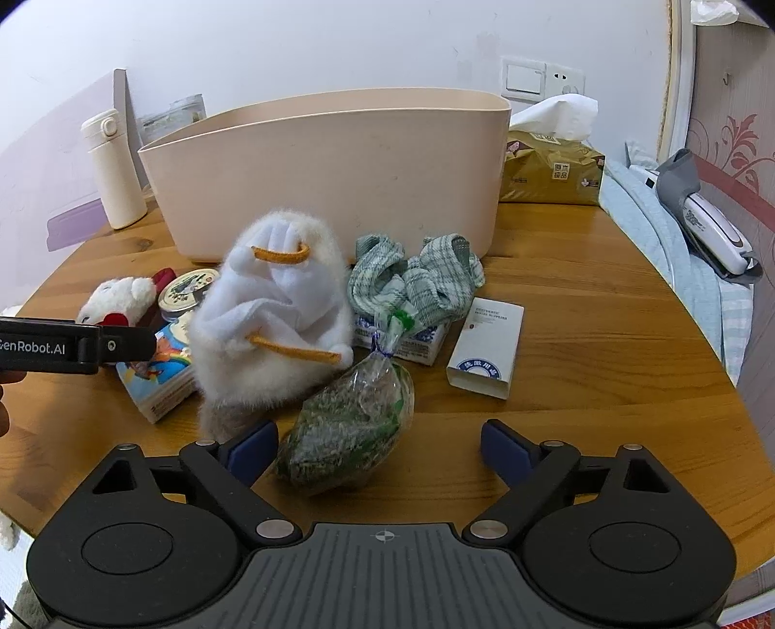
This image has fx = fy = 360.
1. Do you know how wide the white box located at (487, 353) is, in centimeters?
I'd estimate 3.2 cm.
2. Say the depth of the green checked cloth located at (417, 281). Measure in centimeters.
The camera is 17.6 cm from the green checked cloth located at (417, 281).
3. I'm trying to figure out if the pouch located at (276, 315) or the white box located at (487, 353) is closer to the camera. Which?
The closer one is the pouch.
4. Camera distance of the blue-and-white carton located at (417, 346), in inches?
Approximately 7.3 in.
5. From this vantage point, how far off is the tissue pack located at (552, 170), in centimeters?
About 32.1 cm from the camera.
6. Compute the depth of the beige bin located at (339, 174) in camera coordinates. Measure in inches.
About 8.3 in from the camera.
